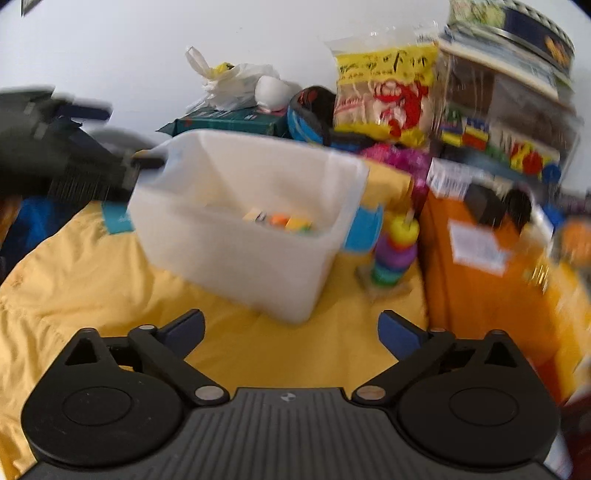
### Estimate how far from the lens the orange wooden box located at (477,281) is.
About 24.0 cm.

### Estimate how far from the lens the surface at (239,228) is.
About 22.8 cm.

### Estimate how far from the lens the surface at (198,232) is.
About 25.6 cm.

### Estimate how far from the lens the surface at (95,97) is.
About 76.2 cm.

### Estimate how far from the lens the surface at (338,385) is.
About 24.5 cm.

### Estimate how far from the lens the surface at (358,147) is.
About 53.0 cm.

